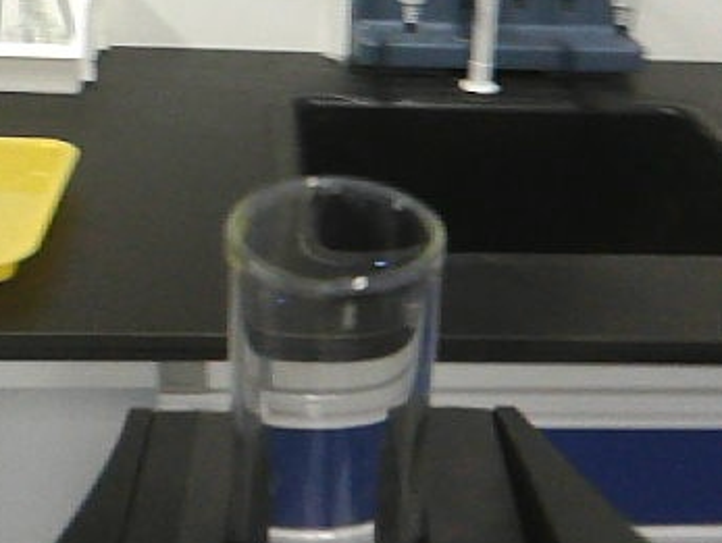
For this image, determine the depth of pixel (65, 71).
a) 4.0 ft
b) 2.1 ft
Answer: a)
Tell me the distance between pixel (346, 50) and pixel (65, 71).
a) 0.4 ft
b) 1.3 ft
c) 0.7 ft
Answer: b)
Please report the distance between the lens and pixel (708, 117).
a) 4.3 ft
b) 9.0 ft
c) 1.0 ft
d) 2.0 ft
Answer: a)
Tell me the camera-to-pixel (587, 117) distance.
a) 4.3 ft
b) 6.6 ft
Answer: a)
